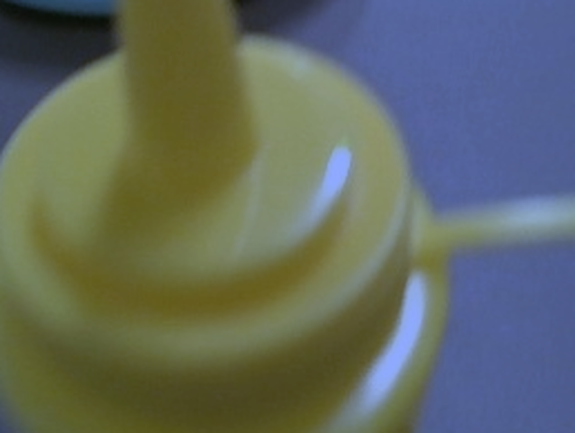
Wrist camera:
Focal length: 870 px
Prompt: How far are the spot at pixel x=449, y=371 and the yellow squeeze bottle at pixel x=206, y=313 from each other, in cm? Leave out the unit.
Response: 17.5

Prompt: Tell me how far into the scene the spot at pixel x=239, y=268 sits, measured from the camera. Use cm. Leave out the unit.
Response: 6.5

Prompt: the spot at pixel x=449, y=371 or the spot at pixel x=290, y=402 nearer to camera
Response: spot at pixel x=290, y=402

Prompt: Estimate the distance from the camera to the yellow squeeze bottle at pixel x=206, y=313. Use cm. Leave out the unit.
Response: 6.4

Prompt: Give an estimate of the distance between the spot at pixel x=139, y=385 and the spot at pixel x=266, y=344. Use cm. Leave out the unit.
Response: 1.0

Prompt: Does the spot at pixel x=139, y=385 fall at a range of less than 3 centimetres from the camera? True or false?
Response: false

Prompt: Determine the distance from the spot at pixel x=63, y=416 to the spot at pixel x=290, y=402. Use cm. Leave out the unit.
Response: 1.9

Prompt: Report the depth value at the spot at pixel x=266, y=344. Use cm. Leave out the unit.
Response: 6.4

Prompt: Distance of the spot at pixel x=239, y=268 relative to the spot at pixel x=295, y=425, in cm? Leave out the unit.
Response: 1.4

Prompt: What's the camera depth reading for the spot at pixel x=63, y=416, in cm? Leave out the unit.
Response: 7.0

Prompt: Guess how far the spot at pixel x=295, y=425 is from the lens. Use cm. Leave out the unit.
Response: 6.9

